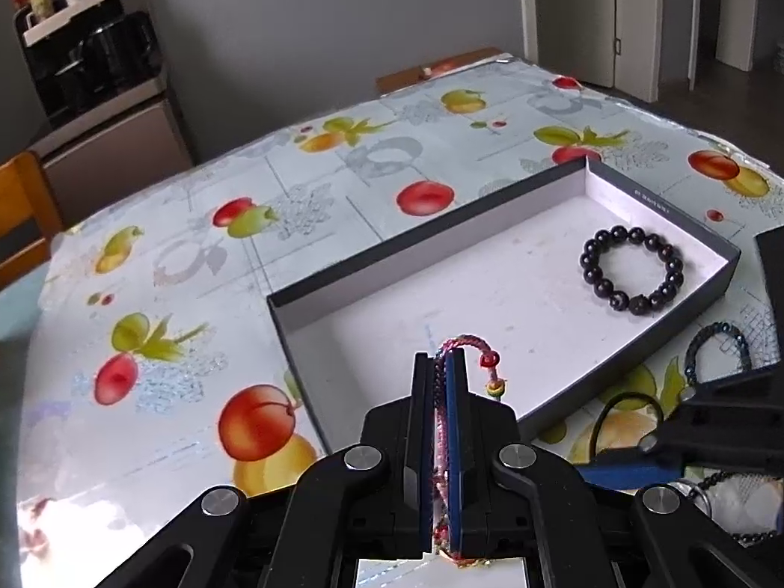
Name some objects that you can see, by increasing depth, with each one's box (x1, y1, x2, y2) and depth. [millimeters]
black beaded bracelet: [580, 225, 685, 316], 344 mm
shallow rectangular box: [269, 159, 740, 451], 350 mm
wooden chair: [376, 46, 504, 95], 1467 mm

